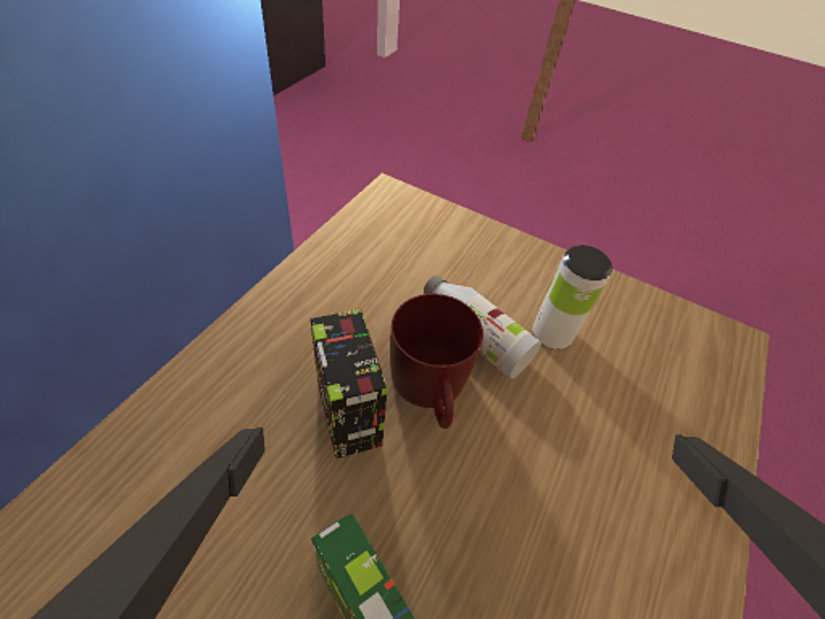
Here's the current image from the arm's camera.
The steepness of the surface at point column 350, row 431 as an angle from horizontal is 90°.
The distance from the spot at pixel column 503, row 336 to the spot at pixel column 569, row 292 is 3.4 inches.
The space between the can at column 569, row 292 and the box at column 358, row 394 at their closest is 8.9 inches.
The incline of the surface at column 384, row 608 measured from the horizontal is 0°.
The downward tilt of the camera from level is 50°.
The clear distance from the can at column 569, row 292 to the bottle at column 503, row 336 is 1.0 inches.
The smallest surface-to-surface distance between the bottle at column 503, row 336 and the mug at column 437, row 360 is 0.5 inches.
